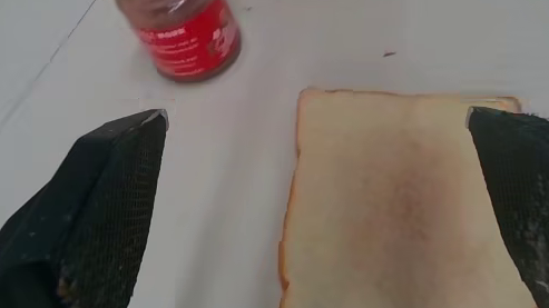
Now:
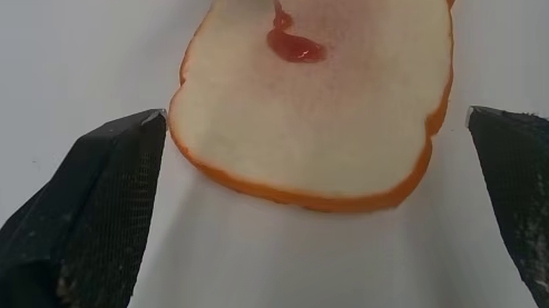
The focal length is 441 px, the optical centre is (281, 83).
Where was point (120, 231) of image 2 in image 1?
on the gripper
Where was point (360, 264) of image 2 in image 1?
out of view
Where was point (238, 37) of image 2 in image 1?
[329, 226]
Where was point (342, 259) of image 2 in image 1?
out of view
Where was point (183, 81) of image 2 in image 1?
[287, 283]
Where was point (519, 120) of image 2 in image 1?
on the gripper
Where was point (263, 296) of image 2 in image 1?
out of view
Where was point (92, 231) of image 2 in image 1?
on the gripper
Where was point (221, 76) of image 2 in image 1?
[323, 274]
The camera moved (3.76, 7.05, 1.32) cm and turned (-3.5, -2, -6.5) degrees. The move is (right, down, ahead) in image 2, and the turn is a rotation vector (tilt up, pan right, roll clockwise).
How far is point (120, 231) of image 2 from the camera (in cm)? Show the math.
Same point in image 1: it moves with the camera, so can't triangulate
Depth ~ 7.5 cm
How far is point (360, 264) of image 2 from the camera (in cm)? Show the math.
Same point in image 1: out of view, so can't triangulate
Depth ~ 13.1 cm
